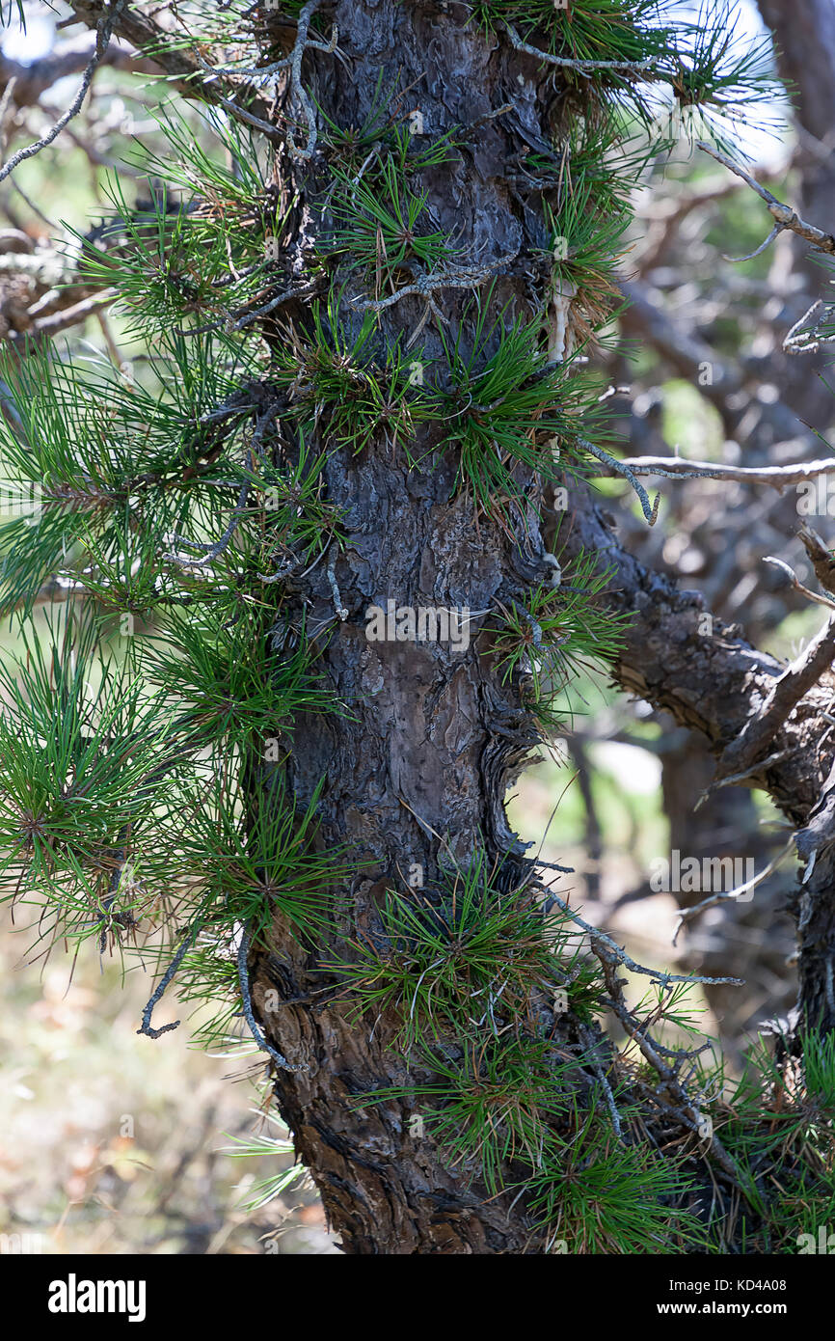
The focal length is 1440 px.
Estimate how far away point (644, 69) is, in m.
1.212
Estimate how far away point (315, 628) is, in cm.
115.0
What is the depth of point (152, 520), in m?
1.166
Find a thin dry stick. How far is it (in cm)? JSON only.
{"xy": [574, 62], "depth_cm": 114.5}
